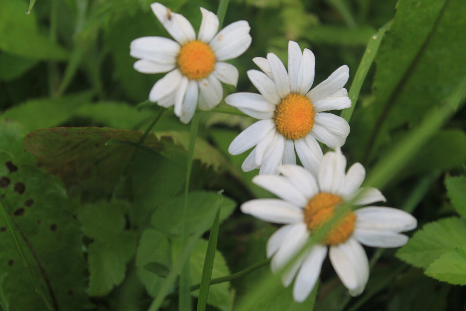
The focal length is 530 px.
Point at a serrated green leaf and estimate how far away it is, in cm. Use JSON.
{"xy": [193, 212], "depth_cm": 17.7}
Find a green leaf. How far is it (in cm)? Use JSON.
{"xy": [107, 244], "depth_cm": 17.7}
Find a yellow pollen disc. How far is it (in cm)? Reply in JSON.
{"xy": [324, 214], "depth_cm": 13.8}
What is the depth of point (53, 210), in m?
0.18
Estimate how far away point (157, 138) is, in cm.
18.4
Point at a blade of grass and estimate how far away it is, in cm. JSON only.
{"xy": [364, 70], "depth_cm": 17.8}
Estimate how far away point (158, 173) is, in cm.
18.8
